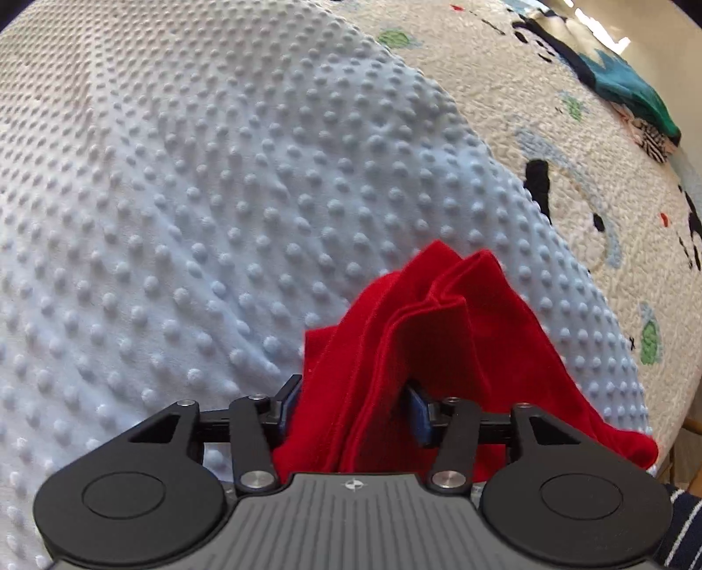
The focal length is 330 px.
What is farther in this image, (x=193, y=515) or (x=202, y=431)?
(x=202, y=431)

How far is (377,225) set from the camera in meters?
0.209

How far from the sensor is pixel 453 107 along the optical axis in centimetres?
24.9

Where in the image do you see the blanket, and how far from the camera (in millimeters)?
(197, 197), 186 millimeters

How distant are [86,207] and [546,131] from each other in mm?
564

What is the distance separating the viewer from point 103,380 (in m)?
0.135

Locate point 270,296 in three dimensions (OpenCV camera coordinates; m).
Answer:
(-0.049, -0.005, 0.184)

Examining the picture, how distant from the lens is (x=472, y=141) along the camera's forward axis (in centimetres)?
24.3

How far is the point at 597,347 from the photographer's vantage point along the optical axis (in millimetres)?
210

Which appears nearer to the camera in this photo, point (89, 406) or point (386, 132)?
point (89, 406)

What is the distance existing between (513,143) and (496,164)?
7.26 inches

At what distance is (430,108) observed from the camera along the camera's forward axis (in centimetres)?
24.1

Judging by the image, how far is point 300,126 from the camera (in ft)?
0.715

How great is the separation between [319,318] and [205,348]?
0.222ft

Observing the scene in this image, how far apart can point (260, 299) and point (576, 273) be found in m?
0.240

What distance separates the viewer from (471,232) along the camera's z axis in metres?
0.215

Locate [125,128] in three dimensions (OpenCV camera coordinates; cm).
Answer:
(-18.6, -14.2, 18.4)
